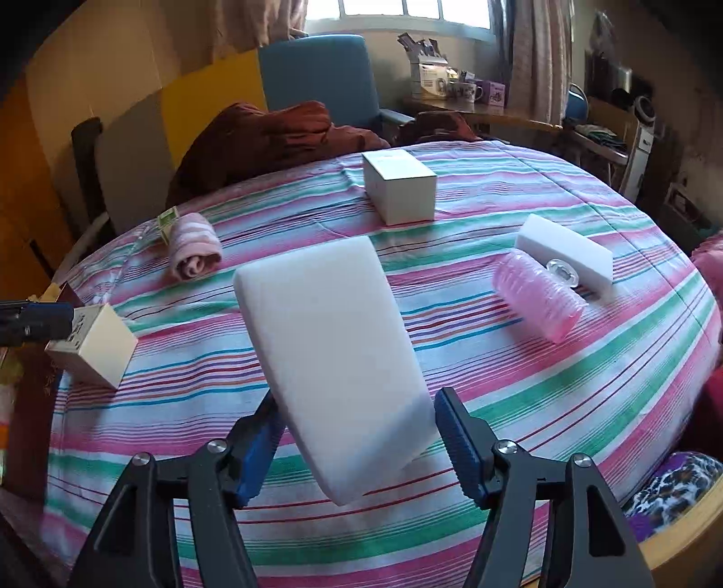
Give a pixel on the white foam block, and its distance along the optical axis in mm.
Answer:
(330, 344), 97 mm

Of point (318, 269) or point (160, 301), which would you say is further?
point (160, 301)

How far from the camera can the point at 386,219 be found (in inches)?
9.95

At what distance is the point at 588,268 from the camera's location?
0.552ft

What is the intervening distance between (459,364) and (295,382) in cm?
9.9

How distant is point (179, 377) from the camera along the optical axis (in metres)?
0.161

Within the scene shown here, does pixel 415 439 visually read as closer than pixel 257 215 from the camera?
Yes

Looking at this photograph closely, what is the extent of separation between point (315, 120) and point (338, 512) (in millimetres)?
486

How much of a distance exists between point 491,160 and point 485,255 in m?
0.287

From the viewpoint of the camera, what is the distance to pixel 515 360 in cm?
14.7

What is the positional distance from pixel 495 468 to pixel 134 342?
26.5 cm

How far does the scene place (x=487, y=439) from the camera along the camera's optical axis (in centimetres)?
7.9

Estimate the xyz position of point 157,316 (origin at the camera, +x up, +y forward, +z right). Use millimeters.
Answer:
(0, 204, -185)

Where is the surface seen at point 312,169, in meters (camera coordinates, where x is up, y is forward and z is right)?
(0.227, 0.382, -0.075)

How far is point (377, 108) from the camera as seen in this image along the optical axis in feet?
2.507

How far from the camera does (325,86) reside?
2.214 ft

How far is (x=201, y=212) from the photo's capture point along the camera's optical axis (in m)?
0.341
